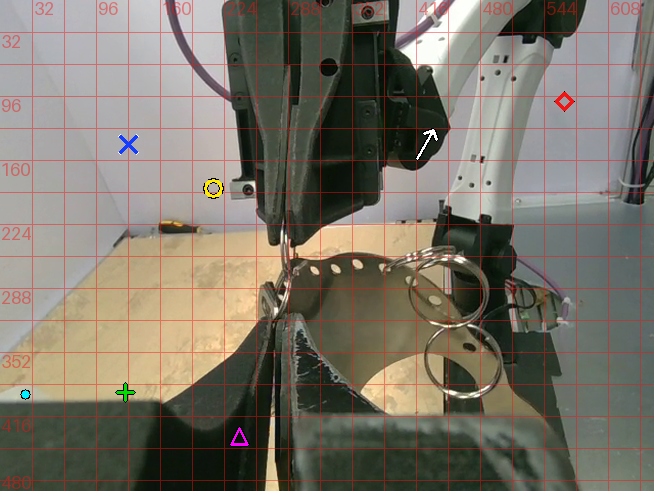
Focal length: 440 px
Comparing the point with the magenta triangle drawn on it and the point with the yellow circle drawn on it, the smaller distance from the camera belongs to the point with the magenta triangle drawn on it.
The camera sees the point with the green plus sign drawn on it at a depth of 59.1 cm.
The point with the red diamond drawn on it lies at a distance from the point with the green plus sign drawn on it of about 78.7 cm.
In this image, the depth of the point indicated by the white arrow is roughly 32.7 cm.
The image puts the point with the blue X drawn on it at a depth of 91.9 cm.
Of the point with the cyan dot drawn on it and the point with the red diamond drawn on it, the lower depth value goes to the point with the cyan dot drawn on it.
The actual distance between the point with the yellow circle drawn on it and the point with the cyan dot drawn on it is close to 65.1 cm.
